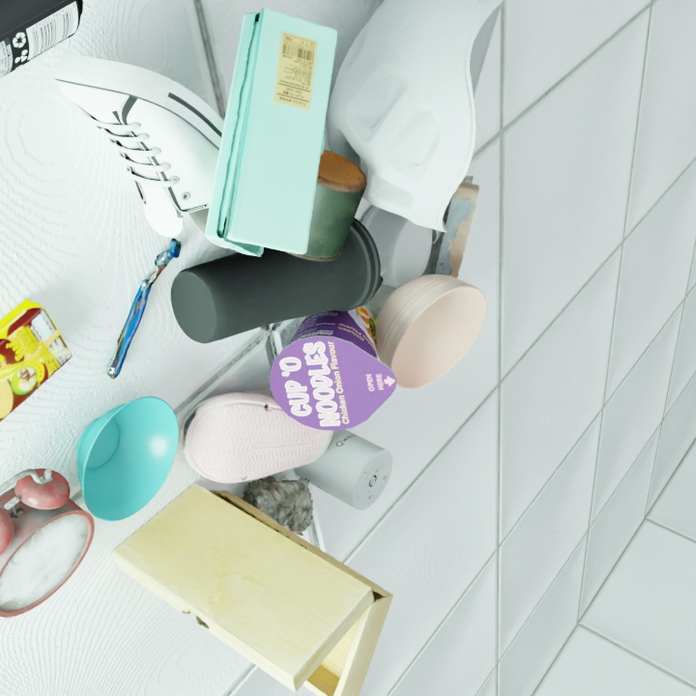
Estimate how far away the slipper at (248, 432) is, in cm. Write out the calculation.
Edges: (183, 438), (332, 438)
Real size across the view: about 16.8 cm
Size in pixels = 332 - 183 = 149 px
Focal length: about 890 px
Distance = focal length * real size / size in pixels = 890 * 16.8 / 149 = 100.3 cm
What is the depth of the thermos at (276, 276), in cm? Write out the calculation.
Edges: (173, 315), (379, 258)
Real size across the view: about 21.6 cm
Size in pixels = sqrt((379 - 173)^2 + (315 - 258)^2) = 214 px
Distance = focal length * real size / size in pixels = 890 * 21.6 / 214 = 89.8 cm
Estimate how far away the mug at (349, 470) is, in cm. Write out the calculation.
Edges: (297, 468), (368, 507)
Real size across the view: about 10.6 cm
Size in pixels = sqrt((368 - 297)^2 + (507 - 468)^2) = 81 px
Distance = focal length * real size / size in pixels = 890 * 10.6 / 81 = 116.5 cm
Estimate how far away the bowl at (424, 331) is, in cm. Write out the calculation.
Edges: (425, 274), (425, 385)
Real size across the view: about 13.4 cm
Size in pixels = 385 - 274 = 111 px
Distance = focal length * real size / size in pixels = 890 * 13.4 / 111 = 107.4 cm
